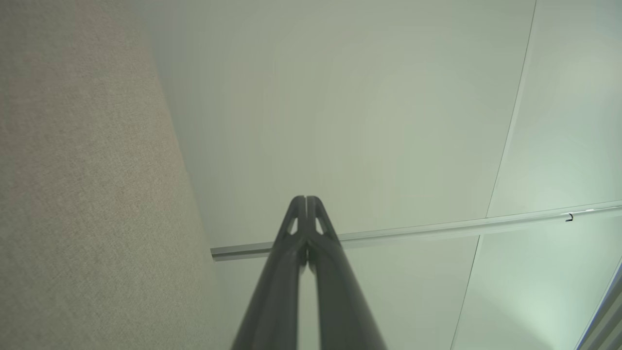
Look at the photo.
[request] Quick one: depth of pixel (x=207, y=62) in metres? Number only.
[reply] 0.587
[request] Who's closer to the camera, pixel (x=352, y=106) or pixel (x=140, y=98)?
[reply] pixel (x=140, y=98)
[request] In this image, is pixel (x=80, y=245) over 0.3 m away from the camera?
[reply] no
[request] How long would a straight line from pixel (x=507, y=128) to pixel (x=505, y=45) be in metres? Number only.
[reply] 0.242
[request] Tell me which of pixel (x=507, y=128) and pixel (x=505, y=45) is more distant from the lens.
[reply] pixel (x=507, y=128)
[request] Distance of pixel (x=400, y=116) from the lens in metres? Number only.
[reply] 0.684
